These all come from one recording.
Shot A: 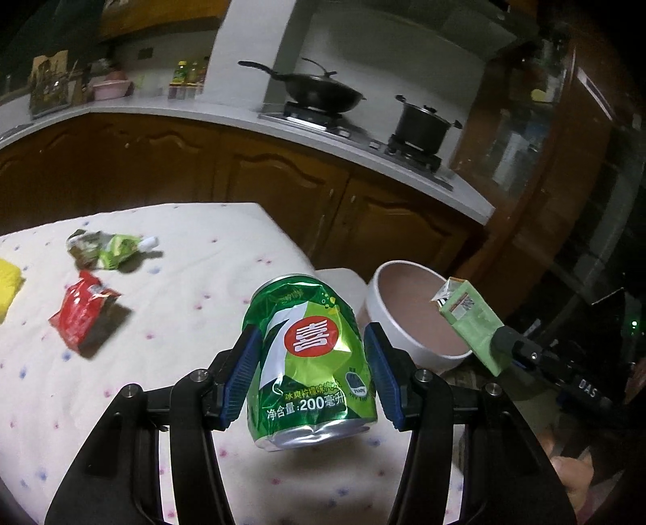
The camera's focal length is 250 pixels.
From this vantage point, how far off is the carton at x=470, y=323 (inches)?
about 6.0 in

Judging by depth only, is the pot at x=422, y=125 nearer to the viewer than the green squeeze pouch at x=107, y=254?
no

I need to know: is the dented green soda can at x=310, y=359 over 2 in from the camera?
yes

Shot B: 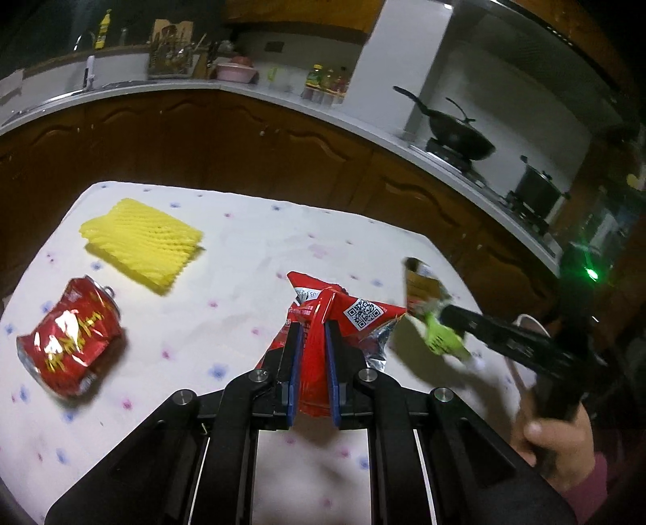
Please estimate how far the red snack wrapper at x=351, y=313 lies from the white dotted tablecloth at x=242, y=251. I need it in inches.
about 7.7 in

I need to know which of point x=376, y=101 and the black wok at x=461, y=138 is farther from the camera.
point x=376, y=101

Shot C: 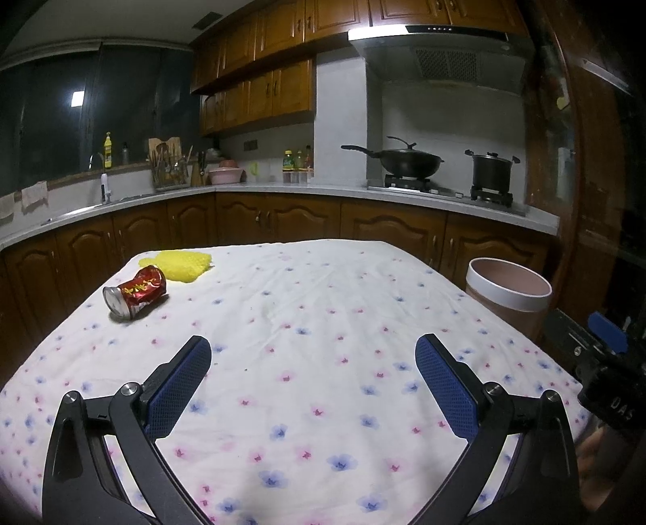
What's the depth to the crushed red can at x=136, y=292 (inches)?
about 11.3 in

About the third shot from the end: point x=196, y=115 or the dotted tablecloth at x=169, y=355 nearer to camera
the dotted tablecloth at x=169, y=355

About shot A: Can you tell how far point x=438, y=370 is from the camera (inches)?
about 11.3 in

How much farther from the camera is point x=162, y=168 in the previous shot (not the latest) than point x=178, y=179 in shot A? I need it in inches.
7.8 in

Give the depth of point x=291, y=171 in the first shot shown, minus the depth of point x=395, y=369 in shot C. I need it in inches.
21.0 in

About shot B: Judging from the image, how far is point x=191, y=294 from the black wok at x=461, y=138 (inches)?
about 40.8 in

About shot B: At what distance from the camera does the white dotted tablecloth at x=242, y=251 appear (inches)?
about 11.5 in

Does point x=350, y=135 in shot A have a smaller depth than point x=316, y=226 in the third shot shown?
yes

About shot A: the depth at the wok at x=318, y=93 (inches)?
about 30.3 in

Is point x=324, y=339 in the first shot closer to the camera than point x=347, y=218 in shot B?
yes

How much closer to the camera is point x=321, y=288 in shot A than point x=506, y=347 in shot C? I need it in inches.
3.5 in

